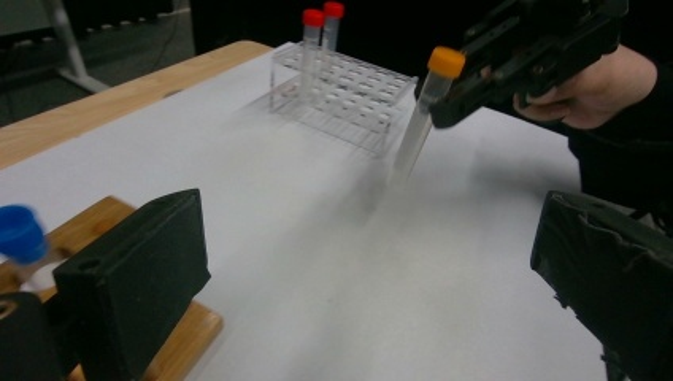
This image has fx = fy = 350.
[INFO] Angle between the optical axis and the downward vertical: 49 degrees
